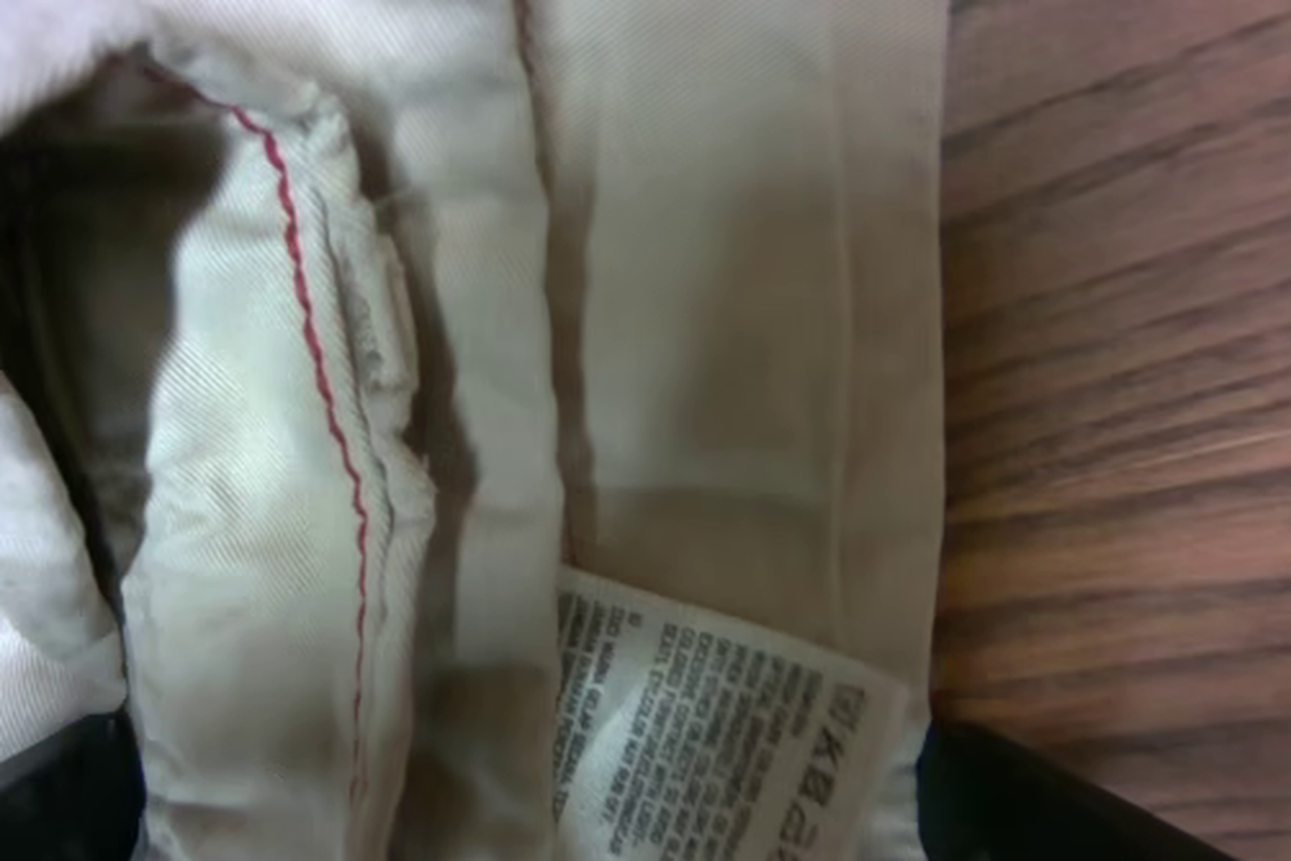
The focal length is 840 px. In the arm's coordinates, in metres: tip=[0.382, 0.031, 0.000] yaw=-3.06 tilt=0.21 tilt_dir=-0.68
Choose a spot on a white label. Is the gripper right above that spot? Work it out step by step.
White label: at (726, 723)
Spot straight below the gripper: (525, 765)
Offset right in the picture: about 0.022 m
Offset up in the picture: about 0.010 m
Picture right, in the arm's axes = (cos(yaw), sin(yaw)) = (cos(-3.06), sin(-3.06)) = (-0.997, -0.082)
Picture up, in the arm's axes = (-sin(yaw), cos(yaw)) = (0.082, -0.997)
Move = offset right * picture right + offset up * picture up = 0.022 * (-0.997, -0.082) + 0.010 * (0.082, -0.997) = (-0.021, -0.012) m
Target = tip + move = (0.382, 0.031) + (-0.021, -0.012) = (0.361, 0.019) m
Distance to move = sqrt((-0.021)^2 + (-0.012)^2) = 0.024 m
Lined up (within 0.02 m)? 0.024 >= 0.02, so no
